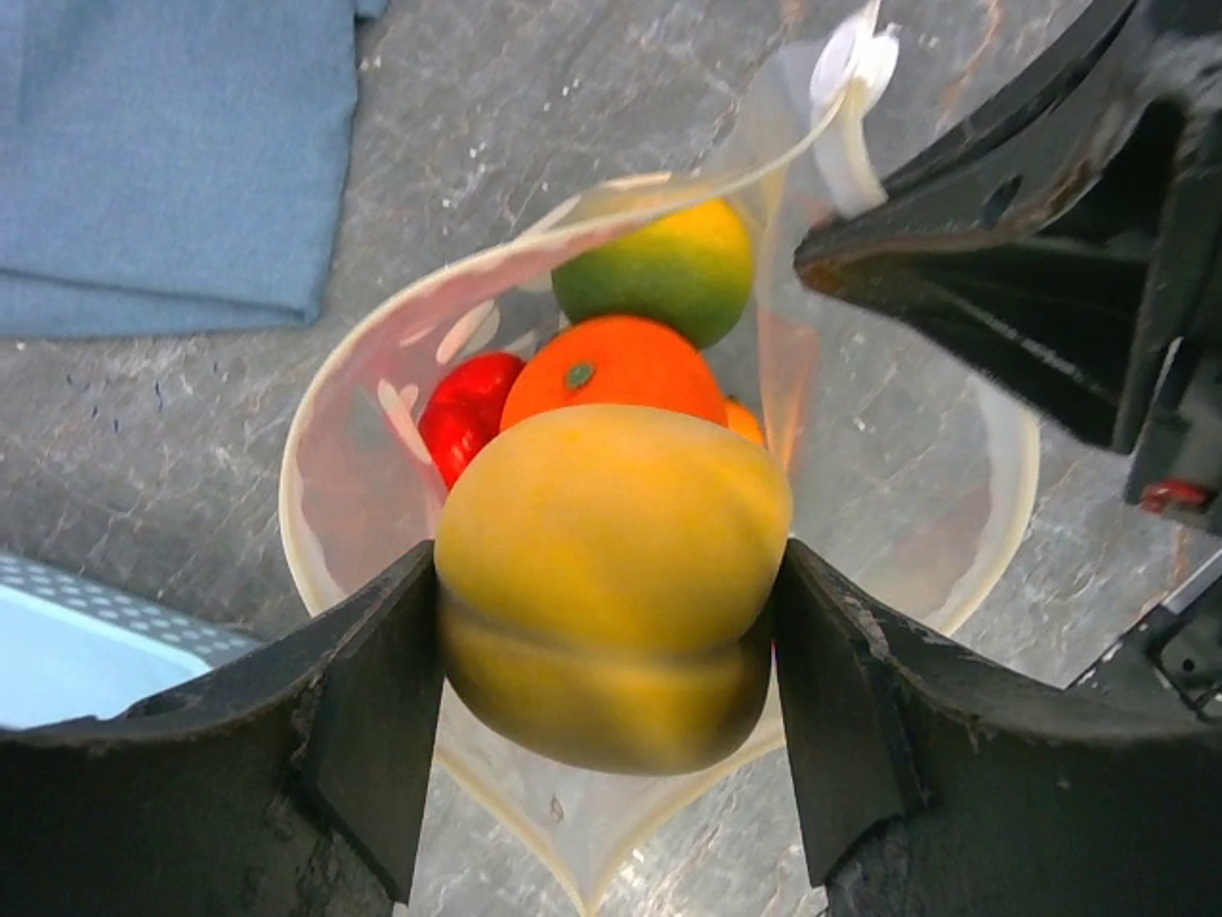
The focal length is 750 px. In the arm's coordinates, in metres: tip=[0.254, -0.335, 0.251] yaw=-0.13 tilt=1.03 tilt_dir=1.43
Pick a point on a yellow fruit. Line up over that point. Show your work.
Yellow fruit: at (611, 575)
Going straight down, the gripper lands at: (610, 553)
Gap right in the image ≈ 0.001 m
Gap up in the image ≈ -0.004 m
Image right, in the arm's axes = (cos(yaw), sin(yaw)) = (cos(-0.13), sin(-0.13)) = (0.992, -0.130)
Image up, in the arm's axes = (-sin(yaw), cos(yaw)) = (0.130, 0.992)
Move = gap right · image right + gap up · image up = 0.001 · (0.992, -0.130) + (-0.004) · (0.130, 0.992) = (0.000, -0.004) m
Target = tip + move = (0.254, -0.335) + (0.000, -0.004) = (0.254, -0.339) m
Length of the move = √(0.000² + (-0.004)²) = 0.004 m
Lined up to begin with (within 0.02 m)? 0.004 < 0.02, so yes
